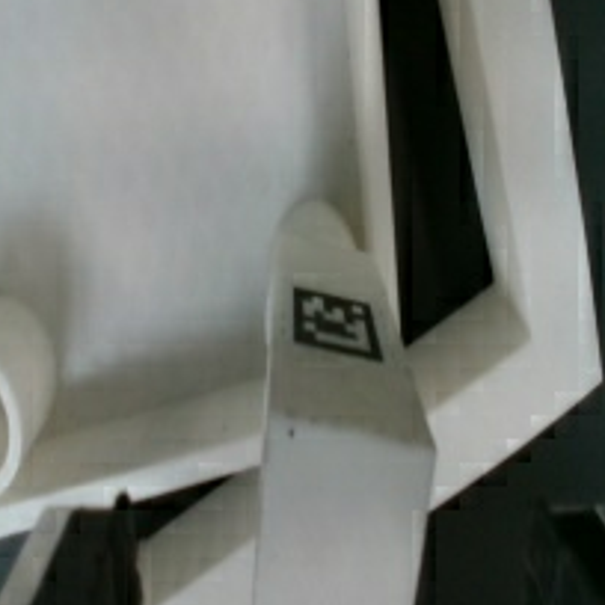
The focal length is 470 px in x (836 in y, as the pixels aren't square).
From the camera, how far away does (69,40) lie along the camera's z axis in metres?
0.15

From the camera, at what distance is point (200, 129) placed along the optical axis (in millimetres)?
159

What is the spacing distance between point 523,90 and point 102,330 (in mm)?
148

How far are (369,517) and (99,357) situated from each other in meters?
0.12

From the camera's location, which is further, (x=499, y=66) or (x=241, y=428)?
(x=241, y=428)

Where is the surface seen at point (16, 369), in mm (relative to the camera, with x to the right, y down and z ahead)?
(-94, 12, 154)

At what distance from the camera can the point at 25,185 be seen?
161 mm

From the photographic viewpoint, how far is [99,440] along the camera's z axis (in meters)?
0.17

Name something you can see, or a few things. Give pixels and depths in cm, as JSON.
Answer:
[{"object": "rimmed slab", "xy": [140, 203], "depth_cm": 16.3}, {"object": "tagged leg", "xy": [339, 381], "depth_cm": 9.2}]

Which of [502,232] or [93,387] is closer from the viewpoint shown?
[502,232]

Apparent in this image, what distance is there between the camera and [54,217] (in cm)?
16.4

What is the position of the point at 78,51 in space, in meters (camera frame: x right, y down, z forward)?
(-0.073, -0.046, 0.152)

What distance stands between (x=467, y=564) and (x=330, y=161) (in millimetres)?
117

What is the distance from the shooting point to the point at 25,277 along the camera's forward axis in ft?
0.55

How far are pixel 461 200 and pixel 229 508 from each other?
0.353 ft

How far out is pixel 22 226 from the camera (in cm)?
16.4

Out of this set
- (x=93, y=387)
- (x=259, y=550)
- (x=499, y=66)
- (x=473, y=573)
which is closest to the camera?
(x=259, y=550)

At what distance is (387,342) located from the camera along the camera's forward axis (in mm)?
107
